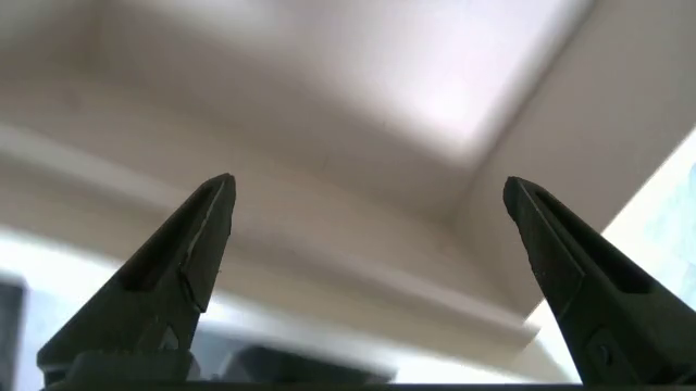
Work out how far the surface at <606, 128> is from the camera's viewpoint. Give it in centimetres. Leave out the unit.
24
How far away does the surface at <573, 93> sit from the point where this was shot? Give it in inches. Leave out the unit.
11
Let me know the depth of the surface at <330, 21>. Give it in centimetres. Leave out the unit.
27
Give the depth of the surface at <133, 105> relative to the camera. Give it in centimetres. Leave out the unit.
26
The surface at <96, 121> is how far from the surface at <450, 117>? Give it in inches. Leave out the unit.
10
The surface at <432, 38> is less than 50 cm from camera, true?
yes
